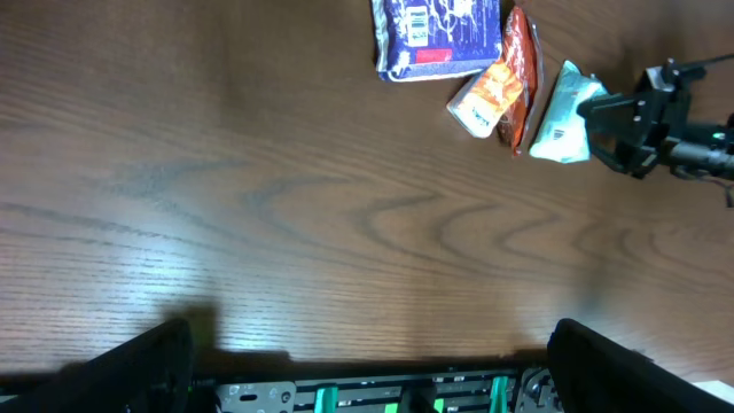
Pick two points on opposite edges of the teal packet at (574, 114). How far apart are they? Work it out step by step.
Real size: about 10.6 cm
Edges: (557, 161), (589, 77)
Size in the image = sqrt((589 - 557)^2 + (161 - 77)^2) = 90 px
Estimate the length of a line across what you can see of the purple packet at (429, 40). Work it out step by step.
Real size: about 12.5 cm
Edges: (377, 40), (501, 40)
Size in the image = 501 - 377 = 124 px
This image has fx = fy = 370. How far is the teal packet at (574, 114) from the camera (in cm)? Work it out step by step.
Distance = focal length * real size / size in the image = 370 * 10.6 / 90 = 43.6 cm
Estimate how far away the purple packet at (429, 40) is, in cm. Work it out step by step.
Distance = focal length * real size / size in the image = 370 * 12.5 / 124 = 37.3 cm
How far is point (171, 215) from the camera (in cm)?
32.4
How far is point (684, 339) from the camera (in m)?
0.699
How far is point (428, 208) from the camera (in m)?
0.431
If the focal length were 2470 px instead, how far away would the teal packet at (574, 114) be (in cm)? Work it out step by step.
Distance = focal length * real size / size in the image = 2470 * 10.6 / 90 = 290.9 cm
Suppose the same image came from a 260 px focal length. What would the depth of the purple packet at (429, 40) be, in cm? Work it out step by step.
Distance = focal length * real size / size in the image = 260 * 12.5 / 124 = 26.2 cm
